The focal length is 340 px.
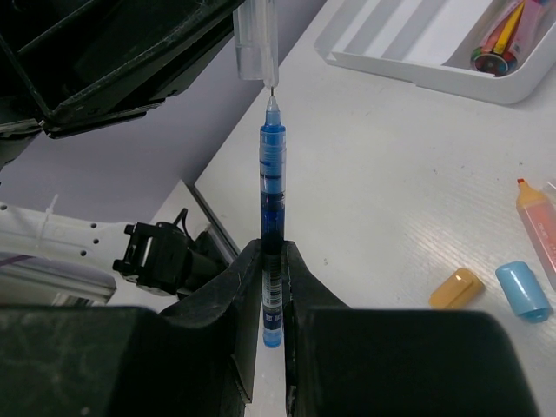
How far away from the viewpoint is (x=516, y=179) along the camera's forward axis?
30.8 cm

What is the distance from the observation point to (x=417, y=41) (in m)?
0.454

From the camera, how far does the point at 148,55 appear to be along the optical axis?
10.6 centimetres

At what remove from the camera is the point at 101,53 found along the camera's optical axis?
0.115m

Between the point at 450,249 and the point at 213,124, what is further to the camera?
the point at 213,124

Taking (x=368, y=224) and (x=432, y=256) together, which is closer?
(x=432, y=256)

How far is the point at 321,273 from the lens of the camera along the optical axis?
406mm

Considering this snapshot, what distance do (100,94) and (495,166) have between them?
338mm

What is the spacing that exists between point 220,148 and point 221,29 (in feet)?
2.099

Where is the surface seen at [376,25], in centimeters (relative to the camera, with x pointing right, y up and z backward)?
(13.8, 27.3, -51.2)

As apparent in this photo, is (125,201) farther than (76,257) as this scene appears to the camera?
Yes

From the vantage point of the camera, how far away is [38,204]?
2.024ft

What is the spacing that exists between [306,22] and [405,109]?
1.297 ft

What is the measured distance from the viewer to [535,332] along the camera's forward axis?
25.5 cm

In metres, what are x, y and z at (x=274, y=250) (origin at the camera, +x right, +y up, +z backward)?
(-0.004, -0.018, -0.141)

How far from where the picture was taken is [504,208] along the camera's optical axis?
0.998ft

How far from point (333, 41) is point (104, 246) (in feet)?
1.549

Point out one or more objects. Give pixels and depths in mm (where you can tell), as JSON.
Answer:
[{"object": "clear pen cap", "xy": [256, 39]}, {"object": "blue pen", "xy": [272, 191], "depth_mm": 128}]
